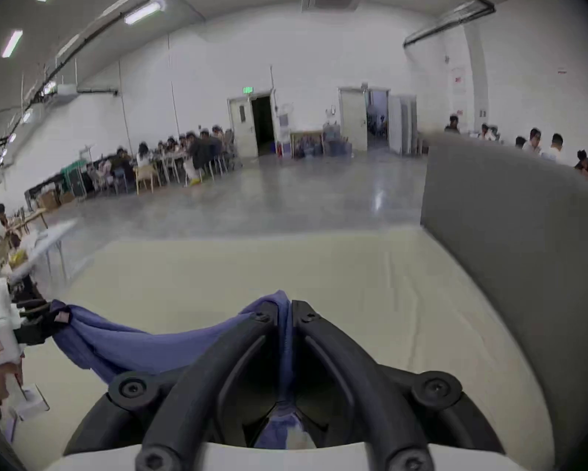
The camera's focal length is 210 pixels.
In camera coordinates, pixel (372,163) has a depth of 4.79m.
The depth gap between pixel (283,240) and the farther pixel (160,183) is 3.57m.
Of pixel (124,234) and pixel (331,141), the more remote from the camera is pixel (331,141).
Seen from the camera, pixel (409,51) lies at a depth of 4.41m.
